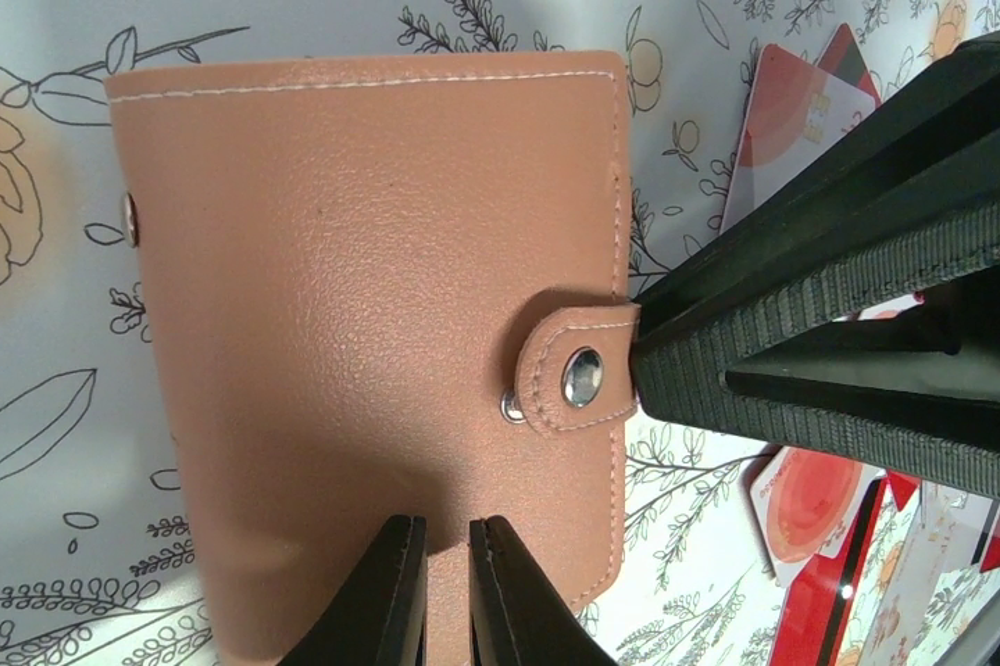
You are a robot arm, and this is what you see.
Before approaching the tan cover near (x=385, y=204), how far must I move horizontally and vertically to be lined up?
Left: 0.9 centimetres; up: 5.4 centimetres.
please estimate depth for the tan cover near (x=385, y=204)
7.7 centimetres.
